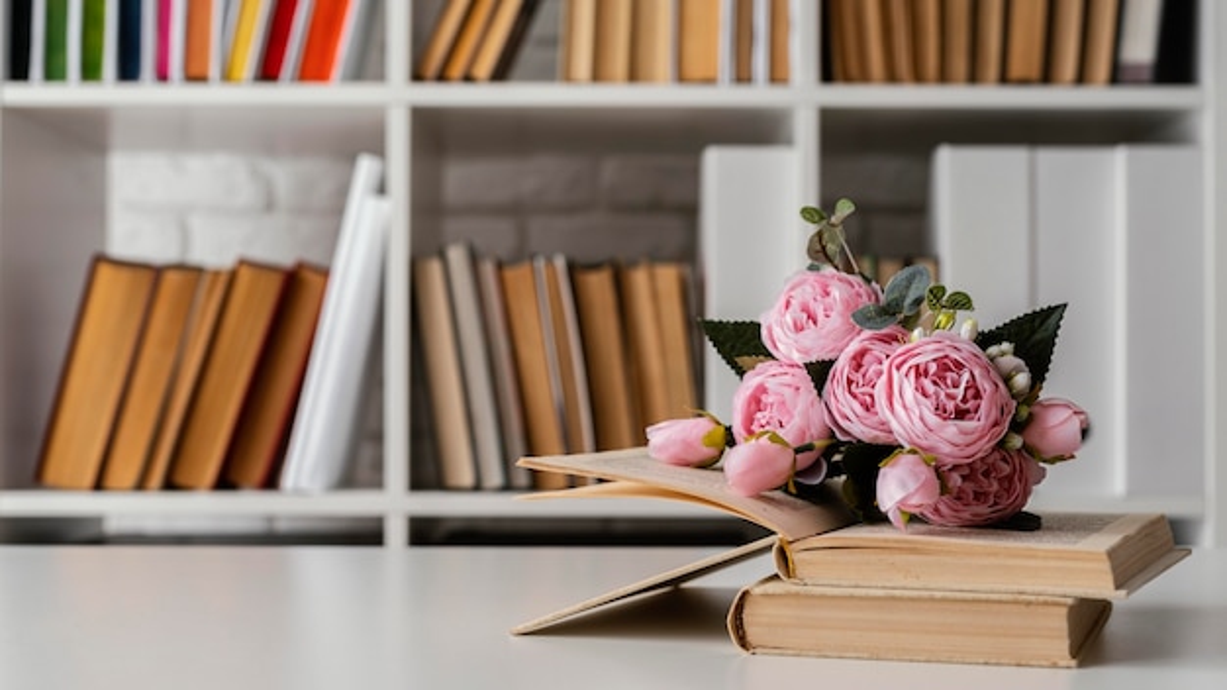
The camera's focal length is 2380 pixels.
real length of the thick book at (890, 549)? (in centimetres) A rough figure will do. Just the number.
24
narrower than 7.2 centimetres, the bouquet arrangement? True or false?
False
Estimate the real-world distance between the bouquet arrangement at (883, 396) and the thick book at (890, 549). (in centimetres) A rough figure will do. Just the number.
6
